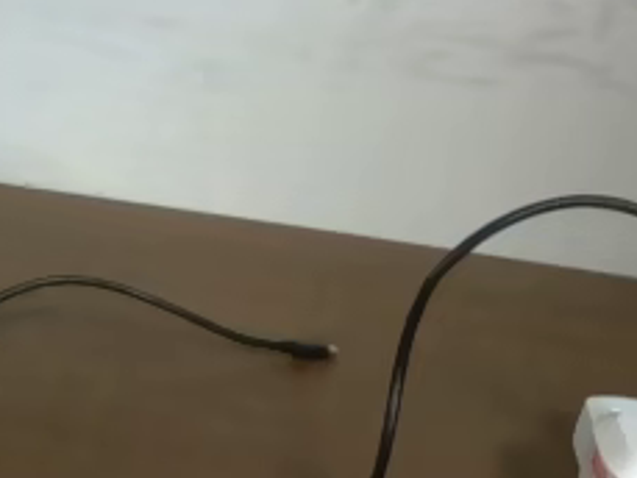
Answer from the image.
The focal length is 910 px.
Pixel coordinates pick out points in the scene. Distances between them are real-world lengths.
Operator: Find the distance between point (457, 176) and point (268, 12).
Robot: around 16.2cm
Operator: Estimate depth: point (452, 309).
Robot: around 55.4cm
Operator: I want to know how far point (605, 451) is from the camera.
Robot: around 35.3cm
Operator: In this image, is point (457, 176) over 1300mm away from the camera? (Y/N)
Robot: N
